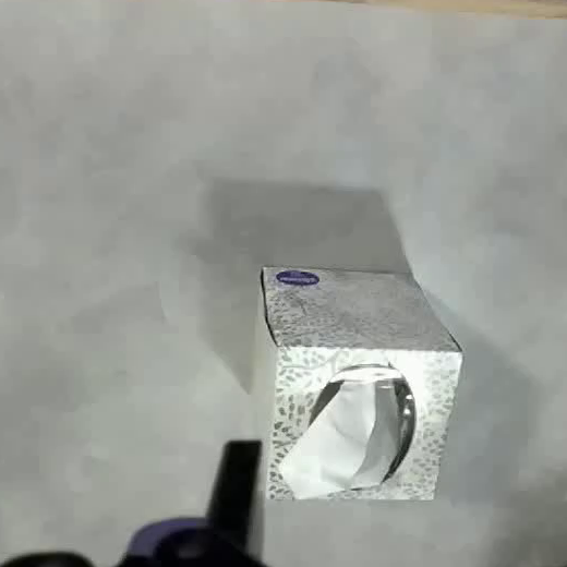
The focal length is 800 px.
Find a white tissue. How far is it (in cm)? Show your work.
Pixel: (338, 460)
Edges: (311, 497), (392, 392)
Size in pixels = √((392 - 311)² + (497 - 392)²) = 133 px
Physical size ≈ 8.0 cm
Distance = focal length × physical size / size in pixels = 800 × 8.0 / 133 = 48.1 cm
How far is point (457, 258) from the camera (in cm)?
59.4
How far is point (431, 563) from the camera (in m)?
0.737
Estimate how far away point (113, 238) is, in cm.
54.8
